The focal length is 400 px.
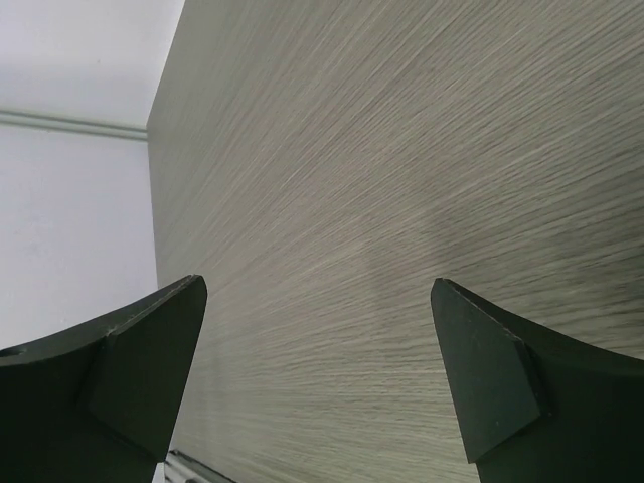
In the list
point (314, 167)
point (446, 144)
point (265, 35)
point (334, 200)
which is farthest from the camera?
point (265, 35)

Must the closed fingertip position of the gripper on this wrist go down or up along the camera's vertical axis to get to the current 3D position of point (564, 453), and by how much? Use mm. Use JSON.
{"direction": "down", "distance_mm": 20}

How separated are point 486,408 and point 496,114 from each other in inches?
5.08

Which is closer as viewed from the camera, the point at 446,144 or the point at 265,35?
the point at 446,144

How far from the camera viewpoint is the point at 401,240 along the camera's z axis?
0.23m

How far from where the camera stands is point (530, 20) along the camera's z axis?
161mm

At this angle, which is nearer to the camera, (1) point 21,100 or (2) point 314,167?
(2) point 314,167

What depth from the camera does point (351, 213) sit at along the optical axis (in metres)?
0.26

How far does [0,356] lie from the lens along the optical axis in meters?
0.07

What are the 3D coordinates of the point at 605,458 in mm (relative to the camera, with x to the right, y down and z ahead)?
(45, 35, 62)

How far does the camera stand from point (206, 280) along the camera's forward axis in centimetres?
52.8

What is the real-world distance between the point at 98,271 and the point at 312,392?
0.69 metres

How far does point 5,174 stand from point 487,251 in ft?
3.12

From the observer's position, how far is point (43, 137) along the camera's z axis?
84.2 cm

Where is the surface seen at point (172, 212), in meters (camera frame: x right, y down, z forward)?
(-0.259, -0.049, 0.676)

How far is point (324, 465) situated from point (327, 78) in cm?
28.8

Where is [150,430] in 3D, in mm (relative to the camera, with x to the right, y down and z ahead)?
(-47, 51, 106)

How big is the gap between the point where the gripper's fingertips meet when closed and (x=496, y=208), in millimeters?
91

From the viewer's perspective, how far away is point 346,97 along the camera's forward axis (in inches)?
10.43

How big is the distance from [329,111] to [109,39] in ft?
2.00

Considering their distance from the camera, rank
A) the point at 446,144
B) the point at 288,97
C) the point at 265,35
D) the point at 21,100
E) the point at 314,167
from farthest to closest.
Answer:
the point at 21,100 > the point at 265,35 > the point at 288,97 > the point at 314,167 > the point at 446,144

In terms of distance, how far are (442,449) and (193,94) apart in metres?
0.54

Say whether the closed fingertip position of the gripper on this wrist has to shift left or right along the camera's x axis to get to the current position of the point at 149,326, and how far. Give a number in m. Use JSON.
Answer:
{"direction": "left", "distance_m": 0.043}

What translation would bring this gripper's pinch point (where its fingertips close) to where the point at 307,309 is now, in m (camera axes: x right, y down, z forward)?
(-0.010, 0.036, 0.163)

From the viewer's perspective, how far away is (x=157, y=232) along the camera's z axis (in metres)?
0.79

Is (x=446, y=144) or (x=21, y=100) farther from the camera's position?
(x=21, y=100)

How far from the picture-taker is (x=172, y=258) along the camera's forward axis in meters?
0.68
